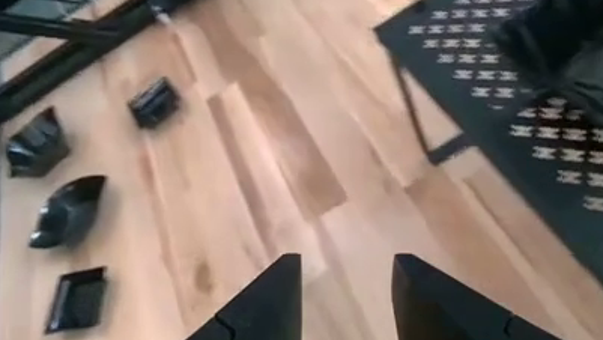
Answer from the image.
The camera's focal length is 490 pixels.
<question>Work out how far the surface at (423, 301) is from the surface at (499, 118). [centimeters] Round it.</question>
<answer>About 18 cm apart.</answer>
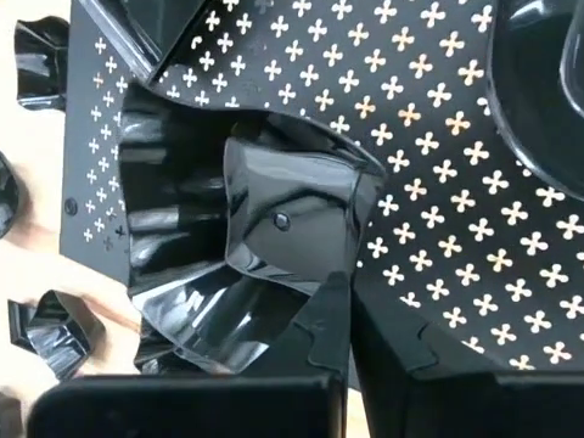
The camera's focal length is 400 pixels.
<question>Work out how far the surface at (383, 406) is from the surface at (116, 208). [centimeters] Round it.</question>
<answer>About 17 cm apart.</answer>
